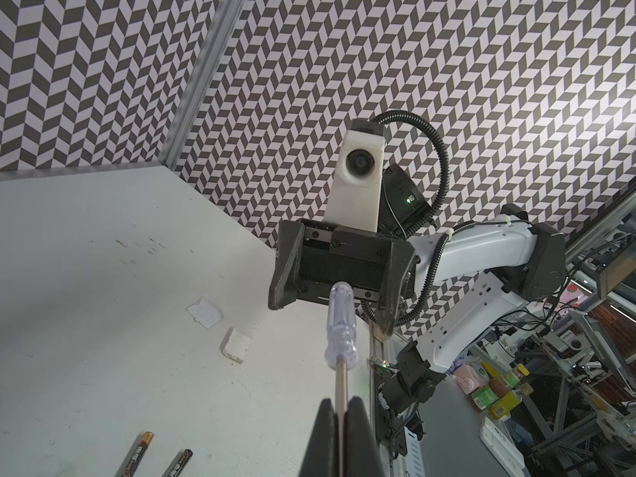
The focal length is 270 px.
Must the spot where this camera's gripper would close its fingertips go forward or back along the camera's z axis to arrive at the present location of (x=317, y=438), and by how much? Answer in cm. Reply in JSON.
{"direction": "back", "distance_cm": 2.1}

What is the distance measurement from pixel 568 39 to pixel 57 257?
1017mm

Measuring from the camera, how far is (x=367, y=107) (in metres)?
0.690

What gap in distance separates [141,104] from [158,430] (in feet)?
2.007

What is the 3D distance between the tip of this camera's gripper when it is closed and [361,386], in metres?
0.521

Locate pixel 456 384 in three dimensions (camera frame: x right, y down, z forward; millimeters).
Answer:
(446, 442, 812)

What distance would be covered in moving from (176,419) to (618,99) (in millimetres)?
1028

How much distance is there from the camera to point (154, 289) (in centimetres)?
43.1

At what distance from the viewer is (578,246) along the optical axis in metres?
0.669

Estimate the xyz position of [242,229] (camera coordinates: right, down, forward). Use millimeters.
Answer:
(-199, -16, 737)

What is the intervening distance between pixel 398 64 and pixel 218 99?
0.461 metres

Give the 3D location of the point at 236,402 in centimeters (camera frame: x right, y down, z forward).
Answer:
(-11.4, 21.8, 36.8)

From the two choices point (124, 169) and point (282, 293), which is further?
point (124, 169)

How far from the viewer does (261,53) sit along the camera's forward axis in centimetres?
69.7

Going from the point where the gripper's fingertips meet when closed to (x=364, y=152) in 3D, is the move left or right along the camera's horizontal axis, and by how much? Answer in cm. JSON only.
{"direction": "right", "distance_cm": 3.3}

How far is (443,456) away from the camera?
1.733ft

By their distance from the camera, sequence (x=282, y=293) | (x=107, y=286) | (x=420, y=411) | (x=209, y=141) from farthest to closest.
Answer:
(x=209, y=141)
(x=420, y=411)
(x=107, y=286)
(x=282, y=293)

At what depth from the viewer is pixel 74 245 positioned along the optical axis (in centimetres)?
41.2

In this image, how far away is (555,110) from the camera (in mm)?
624

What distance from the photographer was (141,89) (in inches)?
23.91

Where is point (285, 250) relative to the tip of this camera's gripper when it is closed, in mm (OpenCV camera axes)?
(-28, -48, 118)

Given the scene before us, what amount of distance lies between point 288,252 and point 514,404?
94.4 cm

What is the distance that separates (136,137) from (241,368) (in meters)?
0.564

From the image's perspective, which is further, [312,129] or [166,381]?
[312,129]

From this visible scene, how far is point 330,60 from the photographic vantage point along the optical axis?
2.212 feet

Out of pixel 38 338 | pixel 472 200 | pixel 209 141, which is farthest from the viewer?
pixel 209 141
